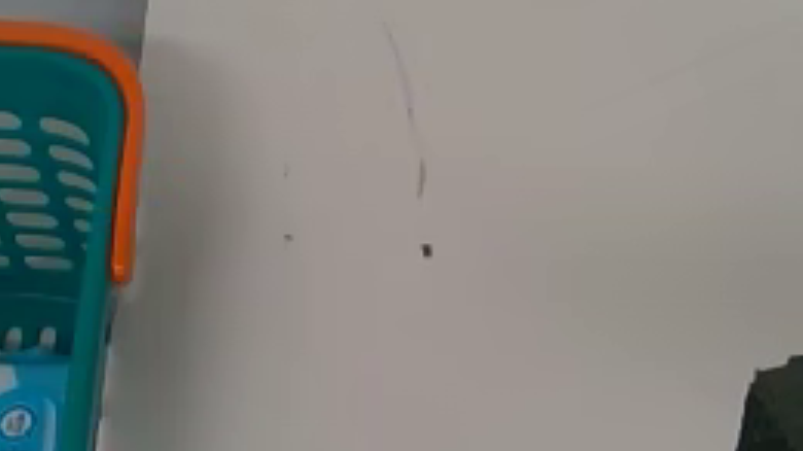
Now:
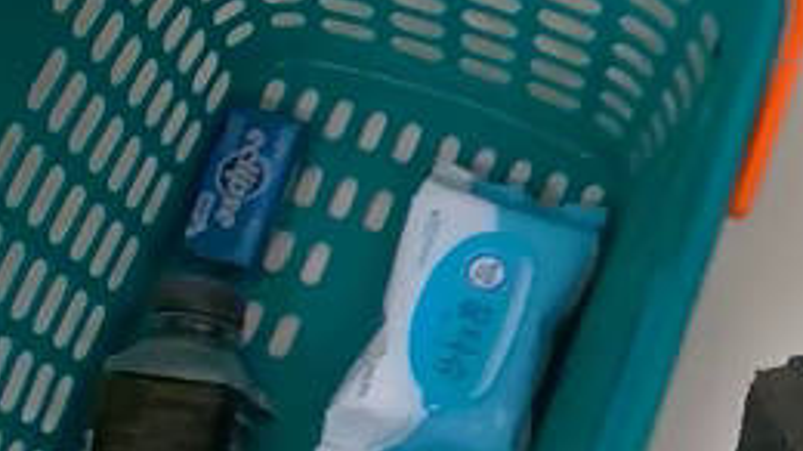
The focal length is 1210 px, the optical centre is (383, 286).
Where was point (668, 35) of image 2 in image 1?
[93, 176]
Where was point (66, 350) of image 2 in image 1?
out of view
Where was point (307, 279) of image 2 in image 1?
out of view
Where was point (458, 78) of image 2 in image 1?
out of view
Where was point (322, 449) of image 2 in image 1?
out of view
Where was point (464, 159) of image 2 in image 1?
out of view
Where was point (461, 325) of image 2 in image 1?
out of view
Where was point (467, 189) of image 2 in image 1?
out of view
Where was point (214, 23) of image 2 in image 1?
out of view
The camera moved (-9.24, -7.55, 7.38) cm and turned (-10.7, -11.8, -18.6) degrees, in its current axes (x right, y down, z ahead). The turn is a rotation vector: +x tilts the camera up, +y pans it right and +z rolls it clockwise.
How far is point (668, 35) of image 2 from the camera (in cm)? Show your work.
Match in image 1: (93, 176)
Lens distortion: small
With the camera's turn undone = (93, 176) rotated by (10.7, 11.8, 18.6) degrees = (425, -99)
Disparity in x = 425 − 668 = -243 px
Pixels from centre = 425 − 383 = 42 px
Depth = (focal length × move right − pixels from centre × move ahead) / disparity = (1210 × (-9.24) − 42 × 7.38) / (-243) = (-11180.4 − 309.96) / (-243) = -11490.36 / (-243) = 47.3 cm
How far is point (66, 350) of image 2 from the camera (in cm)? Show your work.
Match in image 1: out of view, so can't triangulate
Estimated depth ≈ 52.1 cm
